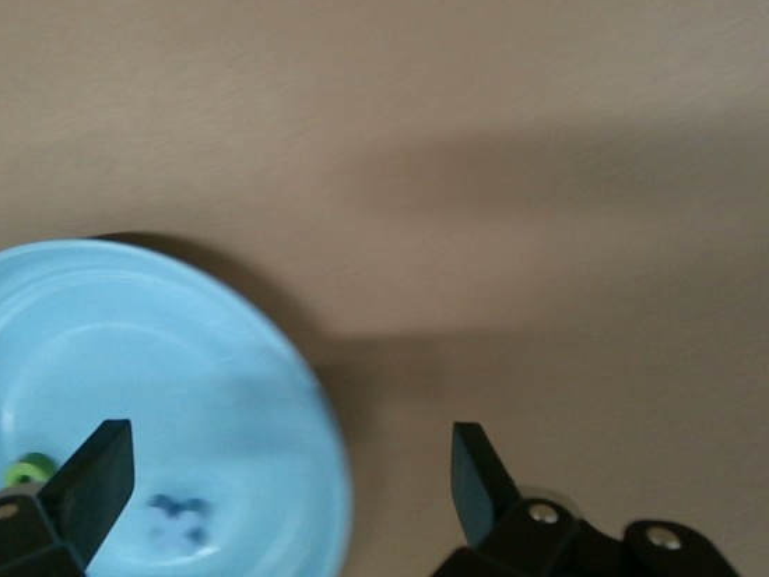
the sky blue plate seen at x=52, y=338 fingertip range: 13cm
